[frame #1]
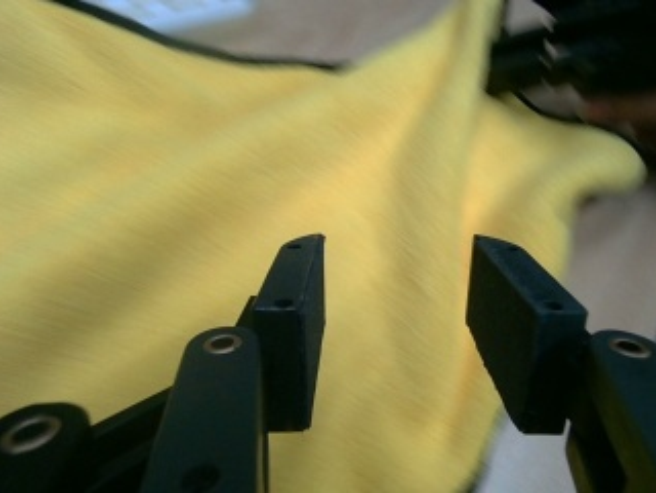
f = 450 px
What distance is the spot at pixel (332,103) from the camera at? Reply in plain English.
The range from the camera to the spot at pixel (332,103) is 0.24 m.
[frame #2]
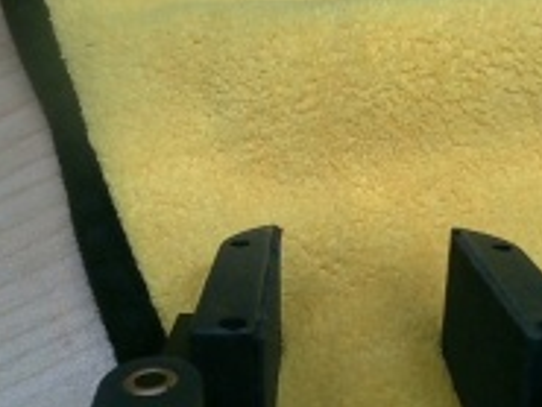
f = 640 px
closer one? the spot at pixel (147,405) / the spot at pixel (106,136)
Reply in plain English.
Looking at the spot at pixel (147,405) and the spot at pixel (106,136), the camera sits closer to the spot at pixel (147,405).
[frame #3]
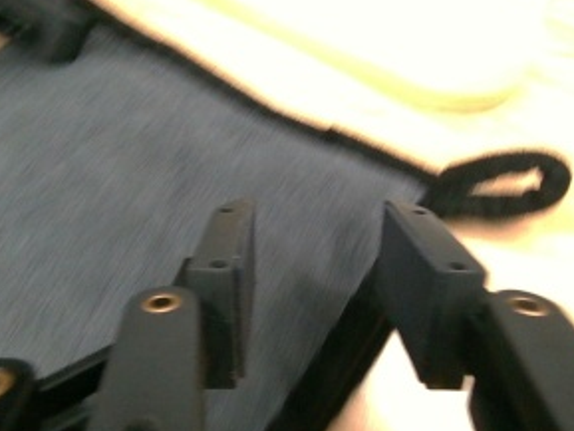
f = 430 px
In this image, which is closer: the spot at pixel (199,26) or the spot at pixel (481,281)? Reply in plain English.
In this photo, of the spot at pixel (199,26) and the spot at pixel (481,281), the one closer to the camera is the spot at pixel (481,281).
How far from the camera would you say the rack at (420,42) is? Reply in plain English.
The estimated depth of the rack at (420,42) from the camera is 0.19 m.
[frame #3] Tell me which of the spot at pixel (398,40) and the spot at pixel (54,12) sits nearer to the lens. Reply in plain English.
Of the two, the spot at pixel (398,40) and the spot at pixel (54,12), the one nearest the camera is the spot at pixel (54,12).
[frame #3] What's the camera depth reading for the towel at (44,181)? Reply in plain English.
The range from the camera to the towel at (44,181) is 0.14 m.
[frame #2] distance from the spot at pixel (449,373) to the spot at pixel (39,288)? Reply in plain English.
The distance from the spot at pixel (449,373) to the spot at pixel (39,288) is 0.08 m.
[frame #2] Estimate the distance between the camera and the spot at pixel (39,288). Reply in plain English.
The camera depth at the spot at pixel (39,288) is 0.12 m.
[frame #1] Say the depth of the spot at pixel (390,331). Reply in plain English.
In camera coordinates, the spot at pixel (390,331) has a depth of 0.18 m.
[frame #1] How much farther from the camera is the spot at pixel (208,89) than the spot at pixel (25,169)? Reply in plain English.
The range offset of the spot at pixel (208,89) beyond the spot at pixel (25,169) is 0.05 m.
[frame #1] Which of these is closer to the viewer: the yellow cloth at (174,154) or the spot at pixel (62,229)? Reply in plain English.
Between the yellow cloth at (174,154) and the spot at pixel (62,229), the one that comes first in depth is the spot at pixel (62,229).
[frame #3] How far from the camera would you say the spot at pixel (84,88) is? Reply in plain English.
The camera depth at the spot at pixel (84,88) is 0.17 m.
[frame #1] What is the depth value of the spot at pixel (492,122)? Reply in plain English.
The picture puts the spot at pixel (492,122) at a depth of 0.28 m.
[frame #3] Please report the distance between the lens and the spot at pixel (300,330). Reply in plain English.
Relative to the camera, the spot at pixel (300,330) sits at a depth of 0.10 m.
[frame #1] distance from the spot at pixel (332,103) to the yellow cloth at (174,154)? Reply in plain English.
The spot at pixel (332,103) and the yellow cloth at (174,154) are 0.09 m apart.
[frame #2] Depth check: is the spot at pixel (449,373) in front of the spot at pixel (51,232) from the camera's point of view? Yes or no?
Yes.
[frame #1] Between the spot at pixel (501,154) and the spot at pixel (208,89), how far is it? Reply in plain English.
The distance of the spot at pixel (208,89) from the spot at pixel (501,154) is about 0.17 m.
